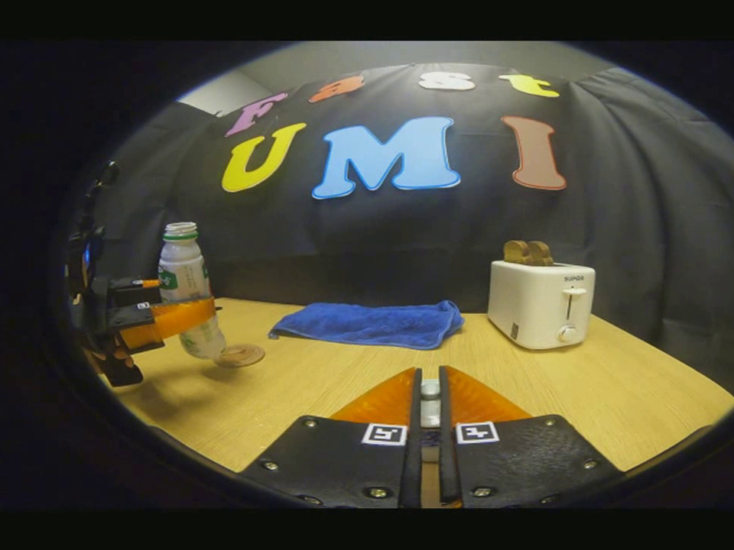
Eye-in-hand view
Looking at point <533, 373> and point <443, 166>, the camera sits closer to point <533, 373>.
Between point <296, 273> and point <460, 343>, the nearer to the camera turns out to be point <460, 343>.
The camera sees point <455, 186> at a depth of 17.8in.
